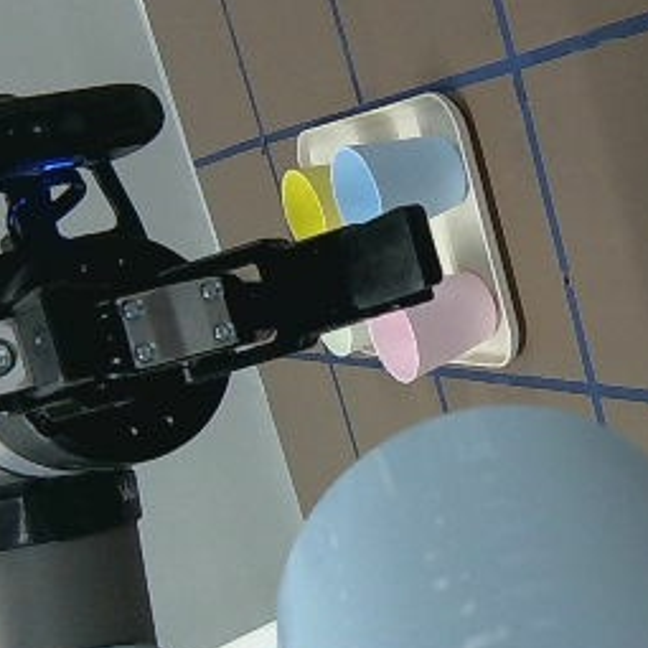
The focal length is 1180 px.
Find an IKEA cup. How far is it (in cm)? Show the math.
Pixel: (382, 176)
Edges: (333, 185), (467, 172)
Span in pixels = √((467 − 333)² + (185 − 172)²) = 135 px
Real span ≈ 10.1 cm
Depth = focal length × real span ÷ span in pixels = 1180 × 10.1 ÷ 135 = 88.3 cm
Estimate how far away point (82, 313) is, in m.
0.34
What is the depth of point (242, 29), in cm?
115.6
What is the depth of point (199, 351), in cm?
34.7
